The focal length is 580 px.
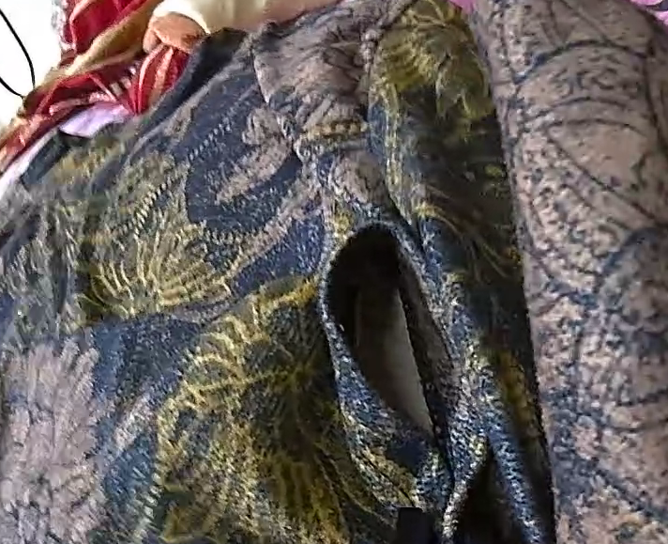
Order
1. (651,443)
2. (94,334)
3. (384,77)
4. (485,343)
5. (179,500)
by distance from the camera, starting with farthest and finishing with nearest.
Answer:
1. (94,334)
2. (384,77)
3. (179,500)
4. (485,343)
5. (651,443)

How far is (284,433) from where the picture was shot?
126 mm

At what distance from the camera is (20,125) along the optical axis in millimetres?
406

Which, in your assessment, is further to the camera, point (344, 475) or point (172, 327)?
point (172, 327)

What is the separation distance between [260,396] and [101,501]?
67 millimetres

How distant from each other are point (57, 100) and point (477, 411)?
1.334 feet

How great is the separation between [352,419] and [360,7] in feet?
0.540

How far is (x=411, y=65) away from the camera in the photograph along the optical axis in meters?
0.169

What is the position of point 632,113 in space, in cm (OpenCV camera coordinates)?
(4.6, -2.8, 8.2)

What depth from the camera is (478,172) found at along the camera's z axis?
0.134 metres

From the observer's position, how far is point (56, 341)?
229mm

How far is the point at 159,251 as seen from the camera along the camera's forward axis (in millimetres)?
211

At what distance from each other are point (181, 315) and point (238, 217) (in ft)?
0.122

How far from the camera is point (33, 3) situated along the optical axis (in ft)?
3.759

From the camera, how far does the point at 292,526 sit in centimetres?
11.6

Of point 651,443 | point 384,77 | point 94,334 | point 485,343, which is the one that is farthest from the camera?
point 94,334

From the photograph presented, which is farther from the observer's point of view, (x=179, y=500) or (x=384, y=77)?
(x=384, y=77)

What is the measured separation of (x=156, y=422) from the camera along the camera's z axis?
148mm

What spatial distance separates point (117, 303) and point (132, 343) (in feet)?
0.129

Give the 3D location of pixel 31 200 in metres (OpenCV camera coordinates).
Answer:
(-0.182, -0.049, 0.311)

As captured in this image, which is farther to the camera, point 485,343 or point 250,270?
point 250,270

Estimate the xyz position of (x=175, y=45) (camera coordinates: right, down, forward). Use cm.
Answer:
(-9.8, -13.7, 32.0)

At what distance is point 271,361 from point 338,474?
3.1 cm
